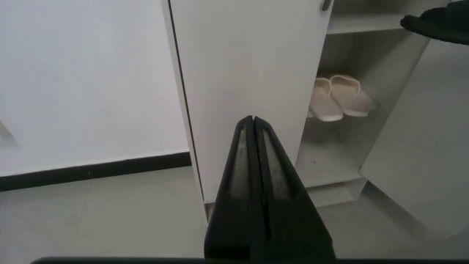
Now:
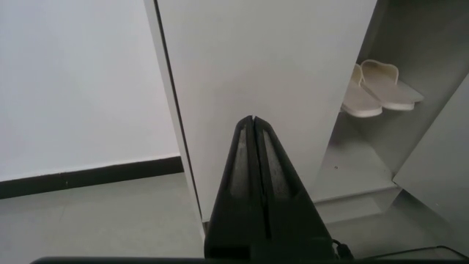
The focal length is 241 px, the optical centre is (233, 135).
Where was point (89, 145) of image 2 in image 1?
[110, 142]
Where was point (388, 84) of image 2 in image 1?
[351, 95]
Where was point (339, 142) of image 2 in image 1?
[316, 141]
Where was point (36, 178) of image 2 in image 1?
[64, 169]
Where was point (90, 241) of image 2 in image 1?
[112, 221]
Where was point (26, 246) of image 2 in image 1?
[59, 225]
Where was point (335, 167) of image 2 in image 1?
[314, 161]
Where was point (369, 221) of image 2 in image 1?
[342, 206]
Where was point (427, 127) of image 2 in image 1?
[381, 129]
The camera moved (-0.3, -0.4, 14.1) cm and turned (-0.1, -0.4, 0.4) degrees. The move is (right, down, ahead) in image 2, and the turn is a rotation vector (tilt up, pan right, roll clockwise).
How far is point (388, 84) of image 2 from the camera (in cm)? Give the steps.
Match in image 1: (351, 95)
Lens distortion: small
Corrected for the turn = (351, 95) rotated by (0.1, 0.4, -0.4) degrees = (353, 94)
Parallax in x = 353 - 388 = -35 px
Pixels from centre = 353 - 233 = 120 px
Depth = (focal length * move right - pixels from centre * move ahead) / parallax = (241 * (-0.3) - 120 * 14.1) / (-35) = (-72.3 - 1692) / (-35) = -1764.3 / (-35) = 50.4 cm
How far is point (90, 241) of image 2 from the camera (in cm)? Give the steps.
Match in image 1: (112, 221)
Lens distortion: small
Corrected for the turn = (112, 221) rotated by (0.1, 0.4, -0.4) degrees = (115, 221)
Parallax in x = 115 - 90 = 25 px
Pixels from centre = 115 - 233 = -118 px
Depth = (focal length * move right - pixels from centre * move ahead) / parallax = (241 * (-0.3) - (-118) * 14.1) / 25 = (-72.3 - (-1663.8)) / 25 = 1591.5 / 25 = 63.7 cm
